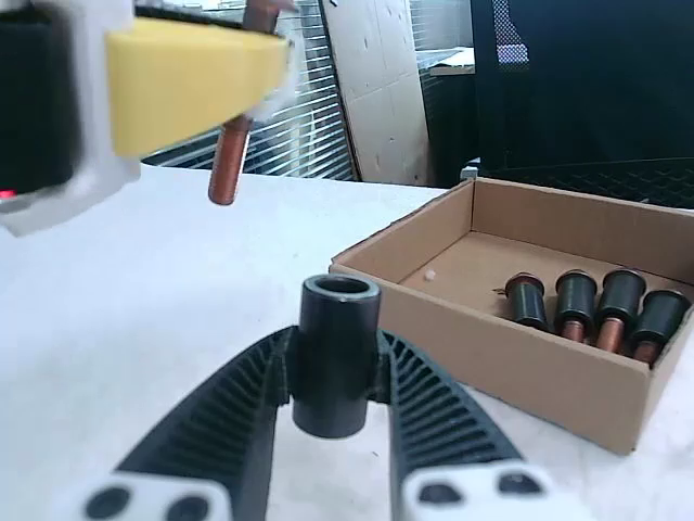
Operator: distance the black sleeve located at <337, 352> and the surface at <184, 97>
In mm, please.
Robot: 67 mm
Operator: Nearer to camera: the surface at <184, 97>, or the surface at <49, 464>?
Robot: the surface at <184, 97>
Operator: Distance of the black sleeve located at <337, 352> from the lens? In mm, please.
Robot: 121 mm
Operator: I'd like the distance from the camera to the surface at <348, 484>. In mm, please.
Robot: 212 mm
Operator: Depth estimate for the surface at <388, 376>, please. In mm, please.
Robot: 119 mm
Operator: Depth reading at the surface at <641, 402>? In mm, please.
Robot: 201 mm
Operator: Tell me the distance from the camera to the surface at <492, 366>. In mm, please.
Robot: 248 mm
